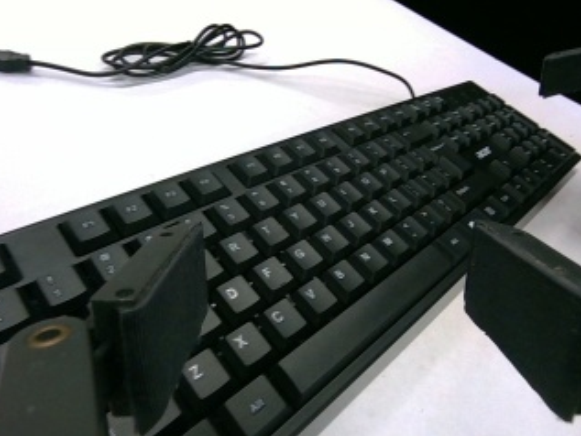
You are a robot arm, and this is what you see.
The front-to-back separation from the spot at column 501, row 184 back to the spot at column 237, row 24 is 11.7 cm.
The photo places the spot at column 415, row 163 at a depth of 26.1 cm.
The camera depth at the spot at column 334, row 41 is 42.3 cm.
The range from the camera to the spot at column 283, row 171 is 22.5 cm.
